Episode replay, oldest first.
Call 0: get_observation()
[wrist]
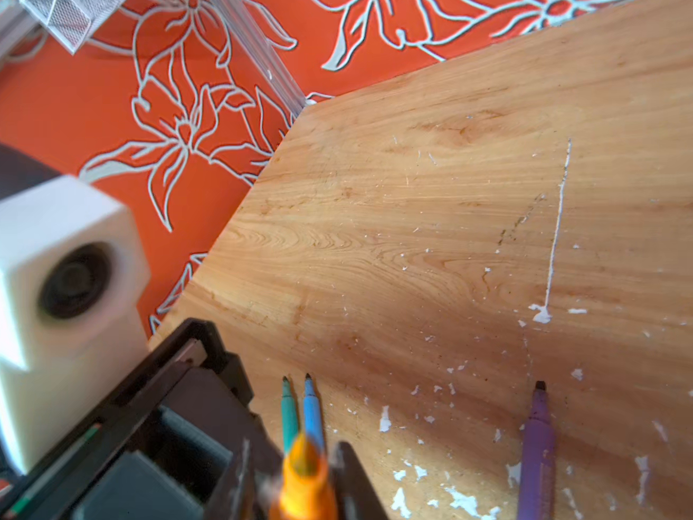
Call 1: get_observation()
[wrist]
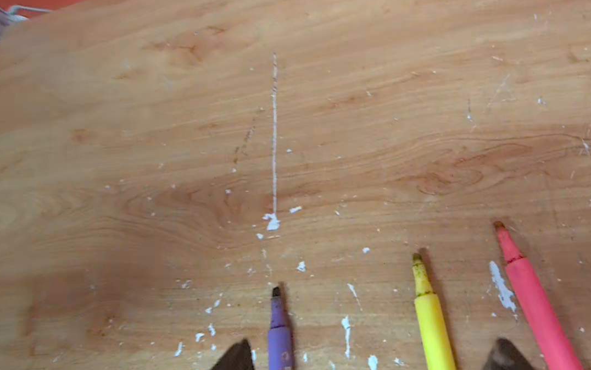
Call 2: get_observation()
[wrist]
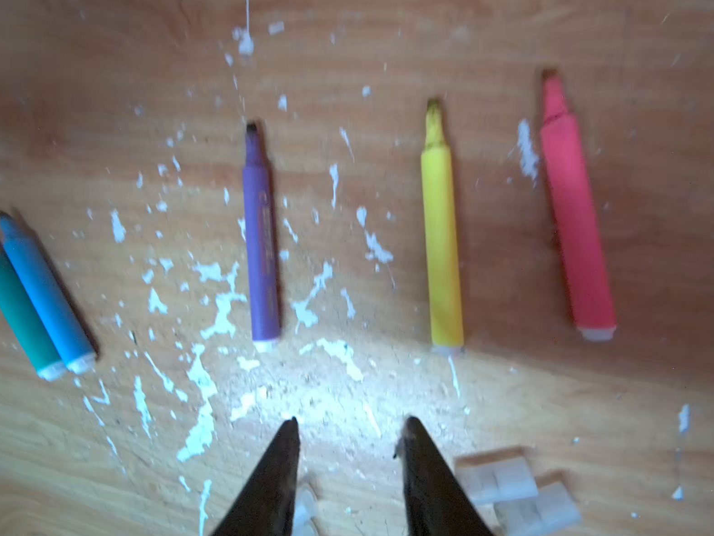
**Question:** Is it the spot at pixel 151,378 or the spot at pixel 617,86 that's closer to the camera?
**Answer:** the spot at pixel 617,86

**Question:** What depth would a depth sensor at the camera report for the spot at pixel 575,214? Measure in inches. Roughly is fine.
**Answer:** 6 inches

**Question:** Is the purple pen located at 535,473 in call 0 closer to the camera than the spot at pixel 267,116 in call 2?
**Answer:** nope

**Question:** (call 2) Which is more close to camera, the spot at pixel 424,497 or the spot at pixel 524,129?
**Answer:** the spot at pixel 424,497

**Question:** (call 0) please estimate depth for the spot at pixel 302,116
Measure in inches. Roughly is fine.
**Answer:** 30 inches

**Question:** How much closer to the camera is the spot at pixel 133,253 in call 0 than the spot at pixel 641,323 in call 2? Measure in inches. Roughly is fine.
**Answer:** 3 inches

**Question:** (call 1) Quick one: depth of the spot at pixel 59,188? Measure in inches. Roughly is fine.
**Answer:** 18 inches

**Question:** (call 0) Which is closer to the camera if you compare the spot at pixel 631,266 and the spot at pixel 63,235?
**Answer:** the spot at pixel 63,235

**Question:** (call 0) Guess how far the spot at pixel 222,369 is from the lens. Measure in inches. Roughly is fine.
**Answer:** 6 inches

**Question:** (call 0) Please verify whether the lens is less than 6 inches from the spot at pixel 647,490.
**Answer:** nope

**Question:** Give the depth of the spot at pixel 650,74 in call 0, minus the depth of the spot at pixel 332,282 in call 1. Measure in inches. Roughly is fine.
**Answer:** 4 inches

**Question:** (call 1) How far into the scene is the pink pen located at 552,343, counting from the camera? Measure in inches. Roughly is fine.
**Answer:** 7 inches

